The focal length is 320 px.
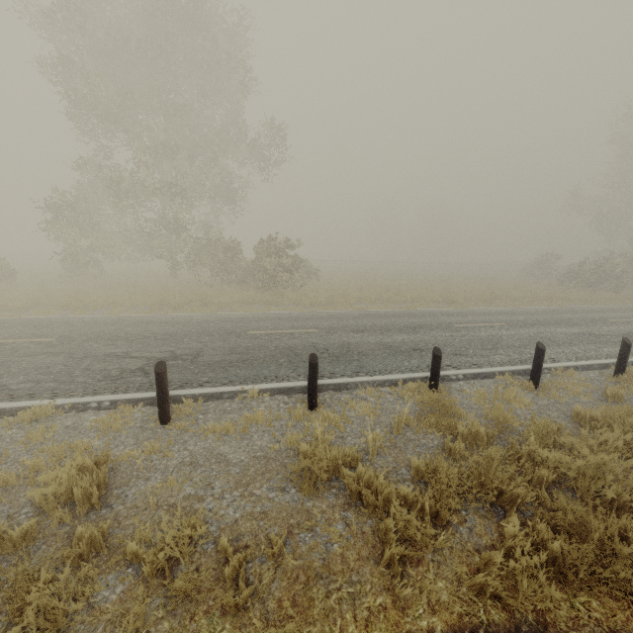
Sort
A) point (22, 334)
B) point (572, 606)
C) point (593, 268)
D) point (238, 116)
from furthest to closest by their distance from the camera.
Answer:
point (593, 268) > point (238, 116) > point (22, 334) > point (572, 606)

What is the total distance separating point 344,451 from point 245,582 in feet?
6.33

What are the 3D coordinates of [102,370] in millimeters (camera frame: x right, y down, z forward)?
(-4651, 1171, 6875)

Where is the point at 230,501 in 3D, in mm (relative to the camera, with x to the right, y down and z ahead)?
(-1023, 2218, 3785)

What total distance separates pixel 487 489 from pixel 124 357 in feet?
25.4

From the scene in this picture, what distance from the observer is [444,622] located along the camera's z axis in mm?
2795

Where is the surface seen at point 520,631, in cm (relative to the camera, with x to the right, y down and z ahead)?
(178, 274, 275)

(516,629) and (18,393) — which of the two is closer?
(516,629)

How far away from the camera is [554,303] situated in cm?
1891

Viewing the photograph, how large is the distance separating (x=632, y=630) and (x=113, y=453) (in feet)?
19.8

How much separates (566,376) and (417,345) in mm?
3528

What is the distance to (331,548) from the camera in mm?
3299

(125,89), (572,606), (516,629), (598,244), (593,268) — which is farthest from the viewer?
(598,244)

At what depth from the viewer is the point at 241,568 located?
2.83 meters

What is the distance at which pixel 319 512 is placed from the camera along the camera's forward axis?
3680mm

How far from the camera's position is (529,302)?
18828 millimetres

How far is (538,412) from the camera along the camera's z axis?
608cm

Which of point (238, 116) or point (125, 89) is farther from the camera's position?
point (238, 116)

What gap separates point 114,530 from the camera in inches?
133

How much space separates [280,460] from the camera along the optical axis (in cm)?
453

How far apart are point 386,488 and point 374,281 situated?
68.9 ft

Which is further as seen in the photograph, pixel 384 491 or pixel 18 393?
pixel 18 393
